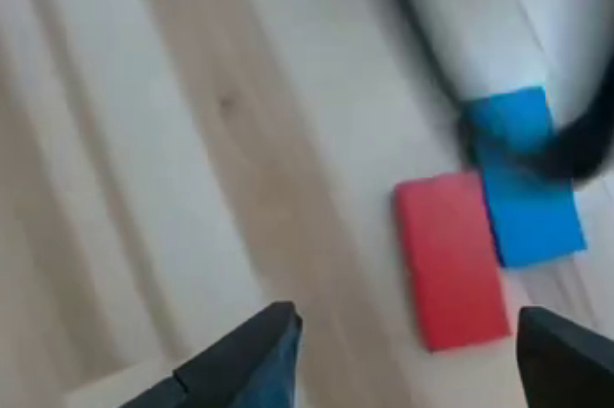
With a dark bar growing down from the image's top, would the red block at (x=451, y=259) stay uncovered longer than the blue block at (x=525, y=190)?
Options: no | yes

yes

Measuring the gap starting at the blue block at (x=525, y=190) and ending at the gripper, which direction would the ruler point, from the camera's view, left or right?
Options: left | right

left

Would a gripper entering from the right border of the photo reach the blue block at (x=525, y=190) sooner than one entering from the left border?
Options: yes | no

yes

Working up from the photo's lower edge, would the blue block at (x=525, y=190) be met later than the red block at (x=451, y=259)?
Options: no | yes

yes

